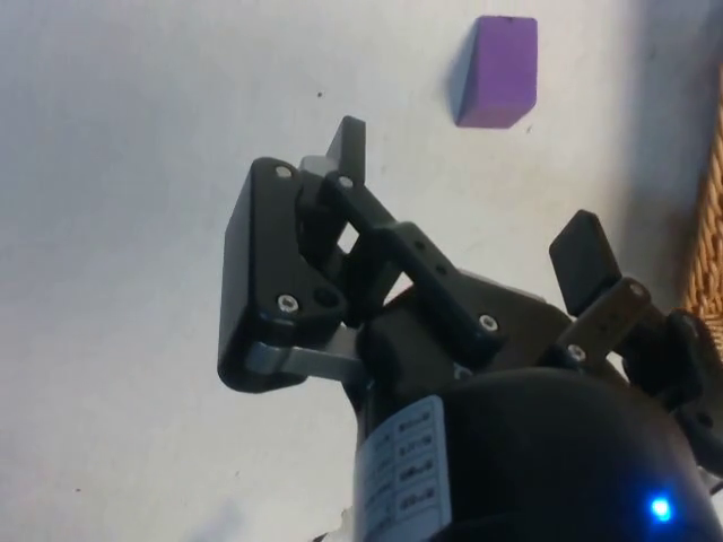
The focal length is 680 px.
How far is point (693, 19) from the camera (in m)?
0.340
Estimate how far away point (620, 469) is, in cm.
10.5
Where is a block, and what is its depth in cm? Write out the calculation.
Pixel: (497, 70)
Endpoints: (468, 70), (537, 76)
Span in pixels = √((537 - 468)² + (76 - 70)²) = 69 px
Real span ≈ 3.3 cm
Distance from the camera = focal length × real span / span in pixels = 680 × 3.3 / 69 = 32.5 cm
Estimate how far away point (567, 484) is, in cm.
10.2
